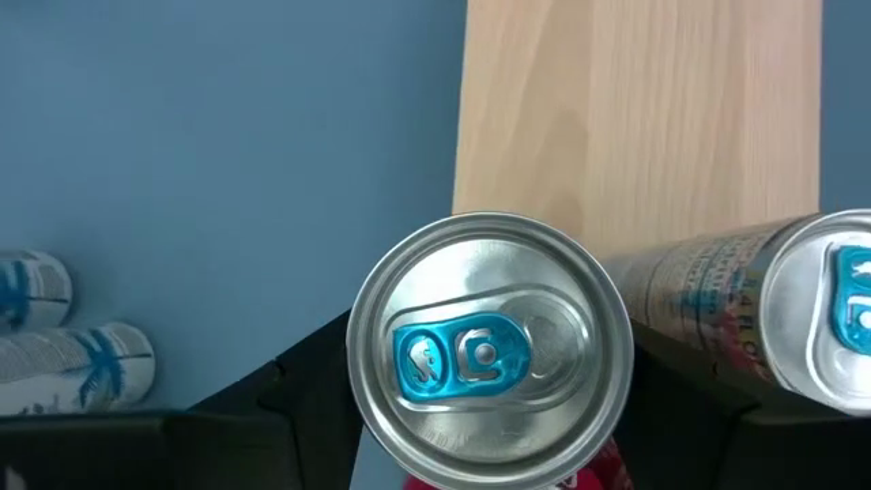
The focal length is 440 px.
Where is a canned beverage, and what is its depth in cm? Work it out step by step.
Location: (491, 332)
Edges: (347, 351), (632, 351)
Span in the image = 632 - 347 = 285 px
Real span ≈ 5.2 cm
Depth = focal length * real span / span in the image = 440 * 5.2 / 285 = 8.0 cm
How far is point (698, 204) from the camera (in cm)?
23.8
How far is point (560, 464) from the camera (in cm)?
7.4
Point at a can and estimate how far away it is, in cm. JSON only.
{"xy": [74, 372], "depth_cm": 22.6}
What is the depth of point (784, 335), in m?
0.10
